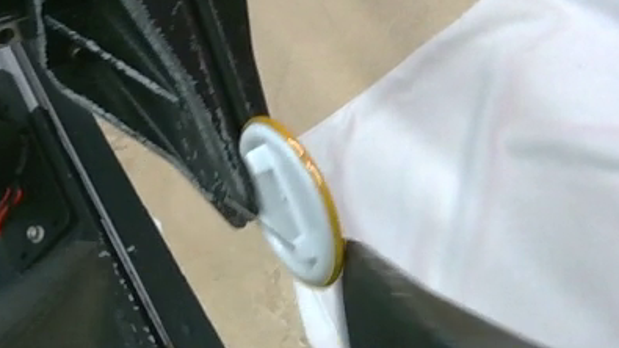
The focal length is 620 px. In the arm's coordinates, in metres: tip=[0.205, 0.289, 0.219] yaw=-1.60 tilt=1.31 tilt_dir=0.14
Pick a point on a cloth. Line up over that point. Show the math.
Cloth: pixel (527, 165)
Spot straight below the gripper: (445, 341)
Offset right in the picture ≈ 0.053 m
Offset up in the picture ≈ 0.082 m
Picture right, in the arm's axes = (cos(yaw), sin(yaw)) = (cos(-1.60), sin(-1.60)) = (-0.029, -1.000)
Picture up, in the arm's axes = (-sin(yaw), cos(yaw)) = (1.000, -0.029)
Move = offset right × picture right + offset up × picture up = 0.053 × (-0.029, -1.000) + 0.082 × (1.000, -0.029) = (0.080, -0.055) m
Target = tip + move = (0.205, 0.289) + (0.080, -0.055) = (0.285, 0.234) m
Length of the move = √(0.080² + (-0.055)²) = 0.097 m
Lined up to begin with (within 0.02 m)? 0.097 ≥ 0.02, so no
